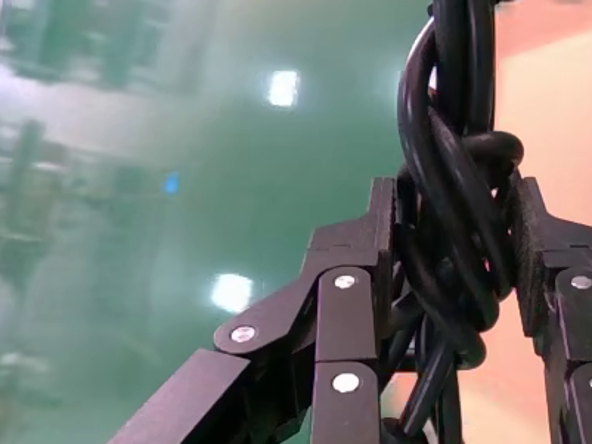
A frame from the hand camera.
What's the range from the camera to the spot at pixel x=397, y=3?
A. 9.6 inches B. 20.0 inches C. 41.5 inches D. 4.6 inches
B. 20.0 inches
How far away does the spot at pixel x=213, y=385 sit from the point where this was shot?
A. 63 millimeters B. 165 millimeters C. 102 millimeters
C. 102 millimeters
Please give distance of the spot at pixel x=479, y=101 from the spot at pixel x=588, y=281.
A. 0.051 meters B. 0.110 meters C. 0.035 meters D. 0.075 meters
A. 0.051 meters
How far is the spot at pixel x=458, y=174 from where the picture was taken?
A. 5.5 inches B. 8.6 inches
A. 5.5 inches
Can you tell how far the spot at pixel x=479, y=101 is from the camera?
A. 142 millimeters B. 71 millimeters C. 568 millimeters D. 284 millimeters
A. 142 millimeters
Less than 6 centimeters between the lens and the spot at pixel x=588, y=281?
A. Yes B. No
B. No
